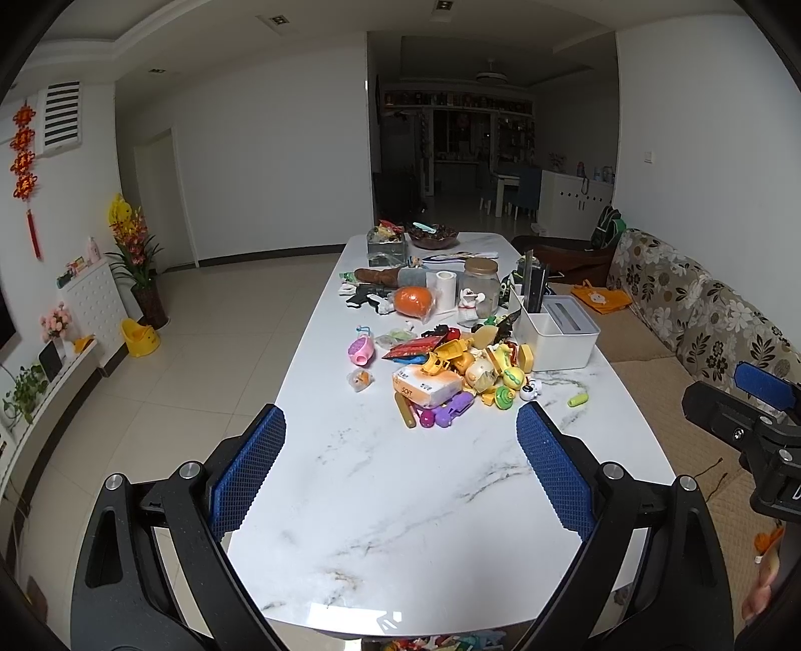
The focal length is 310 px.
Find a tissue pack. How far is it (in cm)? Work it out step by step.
Pixel: (426, 388)
Endpoints: (392, 381), (458, 392)
Size in pixels = sqrt((458 - 392)^2 + (392 - 381)^2) = 67 px
True size: about 13.3 cm
Depth = focal length * true size / size in pixels = 310 * 13.3 / 67 = 61.5 cm
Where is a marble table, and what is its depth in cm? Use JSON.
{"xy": [401, 526], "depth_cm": 38.7}
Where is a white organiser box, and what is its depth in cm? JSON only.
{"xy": [561, 341], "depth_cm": 60.8}
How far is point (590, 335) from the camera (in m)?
0.601
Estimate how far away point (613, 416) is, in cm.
52.4
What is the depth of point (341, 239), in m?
3.426
